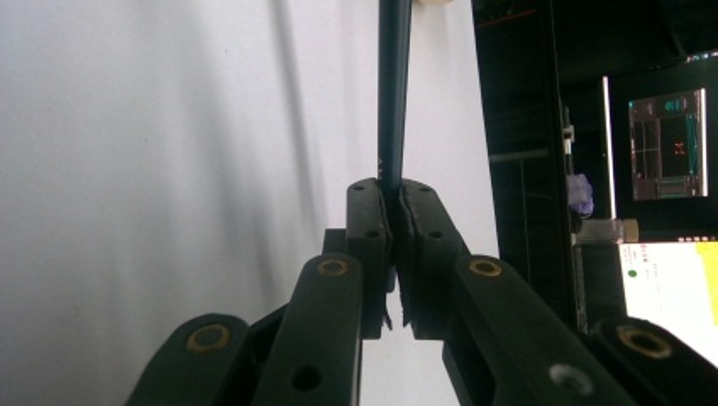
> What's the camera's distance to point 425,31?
9.9 inches
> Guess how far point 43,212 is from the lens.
2.6 inches
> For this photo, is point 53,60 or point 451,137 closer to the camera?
Point 53,60
